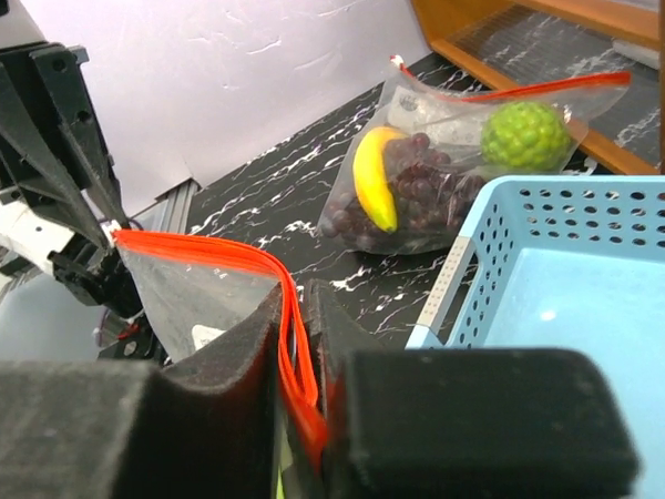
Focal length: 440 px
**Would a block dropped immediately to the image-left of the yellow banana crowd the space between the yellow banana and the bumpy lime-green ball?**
no

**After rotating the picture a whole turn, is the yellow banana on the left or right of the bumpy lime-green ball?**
left

